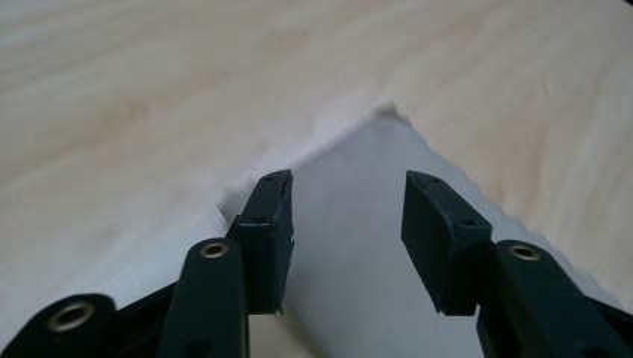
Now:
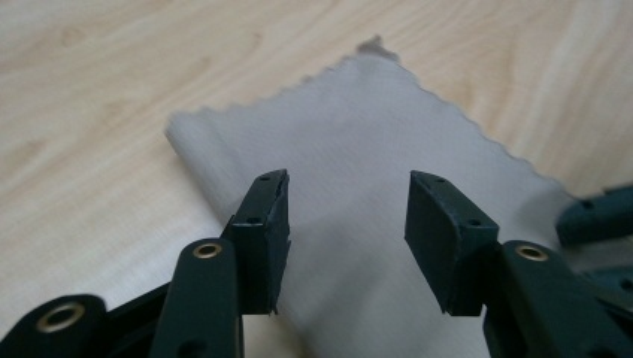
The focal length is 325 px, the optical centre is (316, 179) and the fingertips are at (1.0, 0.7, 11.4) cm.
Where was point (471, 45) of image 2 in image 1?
[503, 141]
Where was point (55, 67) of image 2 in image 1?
[124, 145]
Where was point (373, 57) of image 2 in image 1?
[389, 122]
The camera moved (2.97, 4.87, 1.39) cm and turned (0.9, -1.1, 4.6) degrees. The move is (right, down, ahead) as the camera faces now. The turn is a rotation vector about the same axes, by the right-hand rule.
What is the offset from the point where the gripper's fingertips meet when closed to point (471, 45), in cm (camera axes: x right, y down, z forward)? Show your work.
Match in image 1: (503, 141)
Lens distortion: small
Corrected for the turn = (503, 141) rotated by (-0.9, 1.1, -4.6) degrees = (507, 131)
Disparity in y = 131 - 45 = 86 px
Pixels from centre = 131 - 179 = -48 px
Depth = (focal length · move down - pixels from centre · move ahead) / disparity = (325 · 4.87 - (-48) · 1.39) / 86 = (1582.75 - (-66.72)) / 86 = 1649.47 / 86 = 19.2 cm
Right of the camera = (x - centre x) · depth / focal length = (471 - 316) · 19.2 / 325 = 9.2 cm
Down from the camera = (y - centre y) · depth / focal length = (45 - 179) · 19.2 / 325 = -7.9 cm
From the fingertips = (right, down, depth) - fingertips = (9.2, -7.9, 19.2) - (1.0, 0.7, 11.4) = (8.2, -8.6, 7.8) cm
Is that point where the fingertips would close? no
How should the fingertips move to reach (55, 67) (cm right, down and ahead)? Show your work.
Match in image 1: (124, 145)
Lens distortion: small
Corrected for the turn = (124, 145) rotated by (-0.9, 1.1, -4.6) degrees = (131, 166)
Disparity in y = 166 - 67 = 99 px
Pixels from centre = 166 - 179 = -13 px
Depth = (focal length · move down - pixels from centre · move ahead) / disparity = (325 · 4.87 - (-13) · 1.39) / 99 = (1582.75 - (-18.07)) / 99 = 1600.82 / 99 = 16.2 cm
Right of the camera = (x - centre x) · depth / focal length = (55 - 316) · 16.2 / 325 = -13.0 cm
Down from the camera = (y - centre y) · depth / focal length = (67 - 179) · 16.2 / 325 = -5.6 cm
From the fingertips = (right, down, depth) - fingertips = (-13.0, -5.6, 16.2) - (1.0, 0.7, 11.4) = (-14.0, -6.3, 4.8) cm
Is that point where the fingertips would close? no
